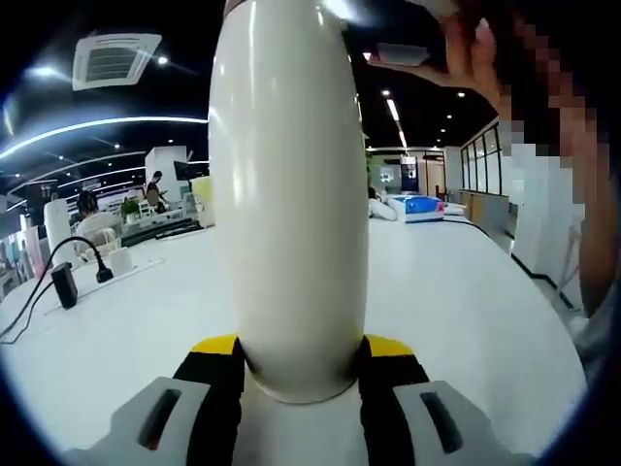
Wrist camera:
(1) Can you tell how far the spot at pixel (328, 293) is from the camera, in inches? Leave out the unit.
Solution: 2.9
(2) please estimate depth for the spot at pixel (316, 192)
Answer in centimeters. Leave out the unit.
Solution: 6.5
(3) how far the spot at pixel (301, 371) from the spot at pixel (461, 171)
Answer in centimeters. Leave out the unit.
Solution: 687.5
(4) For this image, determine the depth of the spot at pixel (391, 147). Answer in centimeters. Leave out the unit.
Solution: 495.9
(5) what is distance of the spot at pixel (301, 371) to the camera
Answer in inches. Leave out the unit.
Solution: 3.2
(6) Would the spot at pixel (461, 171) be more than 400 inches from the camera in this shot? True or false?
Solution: false
